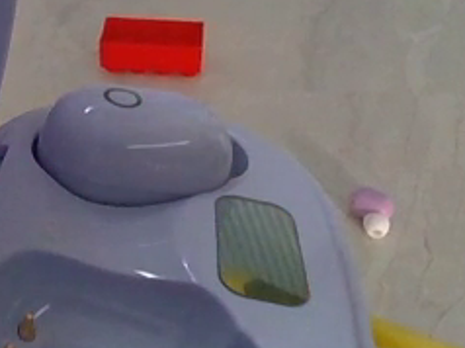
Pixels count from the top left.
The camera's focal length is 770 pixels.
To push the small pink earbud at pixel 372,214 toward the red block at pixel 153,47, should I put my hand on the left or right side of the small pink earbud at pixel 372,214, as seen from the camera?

Right.

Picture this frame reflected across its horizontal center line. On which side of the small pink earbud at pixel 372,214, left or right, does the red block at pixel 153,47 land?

Left.

